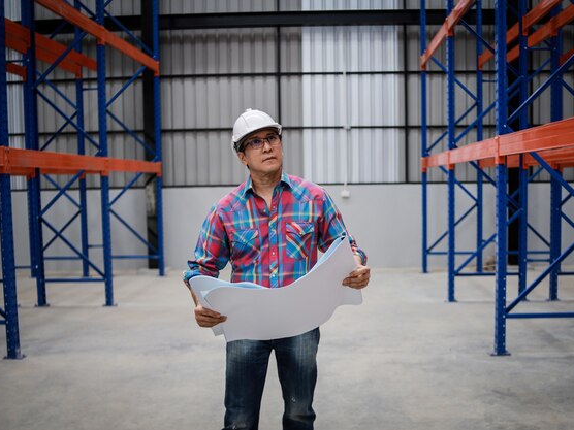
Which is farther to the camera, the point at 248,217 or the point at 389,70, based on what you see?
the point at 389,70

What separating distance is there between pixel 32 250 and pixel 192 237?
14.2 feet

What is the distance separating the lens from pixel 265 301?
2.37m

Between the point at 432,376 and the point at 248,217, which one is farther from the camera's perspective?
the point at 432,376

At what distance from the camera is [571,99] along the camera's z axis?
46.7ft

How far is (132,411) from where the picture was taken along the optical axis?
195 inches

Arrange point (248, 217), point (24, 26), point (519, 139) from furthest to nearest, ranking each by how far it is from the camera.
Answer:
point (24, 26), point (519, 139), point (248, 217)

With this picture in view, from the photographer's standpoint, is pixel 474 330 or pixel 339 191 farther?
pixel 339 191

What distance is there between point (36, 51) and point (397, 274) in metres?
9.07

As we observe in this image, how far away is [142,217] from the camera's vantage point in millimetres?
14155

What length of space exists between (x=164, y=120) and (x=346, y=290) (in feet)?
40.9

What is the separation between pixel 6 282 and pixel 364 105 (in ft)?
33.1

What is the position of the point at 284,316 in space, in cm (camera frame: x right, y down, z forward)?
(-1, 46, 248)

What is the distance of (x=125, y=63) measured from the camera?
14.2 m

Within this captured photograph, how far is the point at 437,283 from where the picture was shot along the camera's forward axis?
38.2 ft

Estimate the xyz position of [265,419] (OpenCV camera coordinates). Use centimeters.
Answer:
(-18, 178, 473)

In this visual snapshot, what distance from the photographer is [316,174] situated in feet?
46.5

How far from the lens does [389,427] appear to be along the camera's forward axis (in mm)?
4514

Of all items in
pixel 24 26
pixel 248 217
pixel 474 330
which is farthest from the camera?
pixel 24 26

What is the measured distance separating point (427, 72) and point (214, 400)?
11.4 m

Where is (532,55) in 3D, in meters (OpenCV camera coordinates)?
(6.24, -4.07, 13.95)

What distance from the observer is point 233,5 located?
14254 mm

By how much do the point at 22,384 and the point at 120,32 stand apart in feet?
35.5
